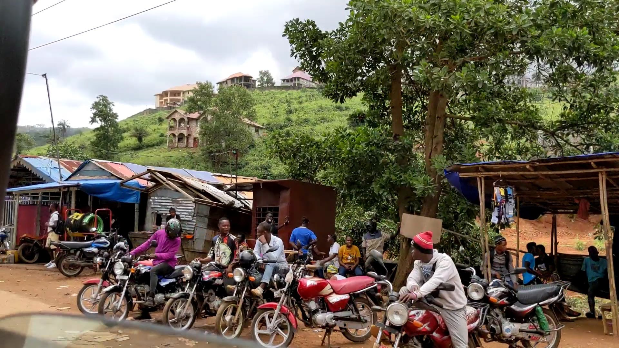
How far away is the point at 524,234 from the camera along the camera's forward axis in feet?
92.0

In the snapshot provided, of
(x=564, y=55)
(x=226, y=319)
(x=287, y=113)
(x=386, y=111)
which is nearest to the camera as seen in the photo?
(x=226, y=319)

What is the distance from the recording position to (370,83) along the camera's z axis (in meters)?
10.9

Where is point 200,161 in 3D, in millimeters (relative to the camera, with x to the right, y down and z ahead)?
(-8269, -916, 39000)

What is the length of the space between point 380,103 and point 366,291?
6.40m

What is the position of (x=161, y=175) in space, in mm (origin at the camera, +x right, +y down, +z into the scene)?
(-4113, 40, 14258)

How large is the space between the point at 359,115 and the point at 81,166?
10330 millimetres

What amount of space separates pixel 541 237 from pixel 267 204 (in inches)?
797

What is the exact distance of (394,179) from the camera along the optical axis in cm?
986

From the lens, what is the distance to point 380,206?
11.9 meters

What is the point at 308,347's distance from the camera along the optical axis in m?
6.74

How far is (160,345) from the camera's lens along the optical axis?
4.00 feet

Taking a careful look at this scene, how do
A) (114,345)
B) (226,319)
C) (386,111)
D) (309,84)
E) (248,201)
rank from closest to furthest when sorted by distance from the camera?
(114,345) → (226,319) → (386,111) → (248,201) → (309,84)

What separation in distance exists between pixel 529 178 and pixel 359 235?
18.4 ft

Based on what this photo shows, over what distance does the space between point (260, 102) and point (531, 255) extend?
56264mm

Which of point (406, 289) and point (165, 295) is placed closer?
point (406, 289)

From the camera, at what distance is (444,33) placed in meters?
8.91

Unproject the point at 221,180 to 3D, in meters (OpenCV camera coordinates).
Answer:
(-3.40, 0.24, 19.92)

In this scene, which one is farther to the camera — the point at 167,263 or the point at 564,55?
the point at 564,55

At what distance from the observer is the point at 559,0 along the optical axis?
890 centimetres

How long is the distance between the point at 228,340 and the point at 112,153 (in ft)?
150

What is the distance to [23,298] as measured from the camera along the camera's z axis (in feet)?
32.0

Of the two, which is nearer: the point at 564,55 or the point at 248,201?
the point at 564,55
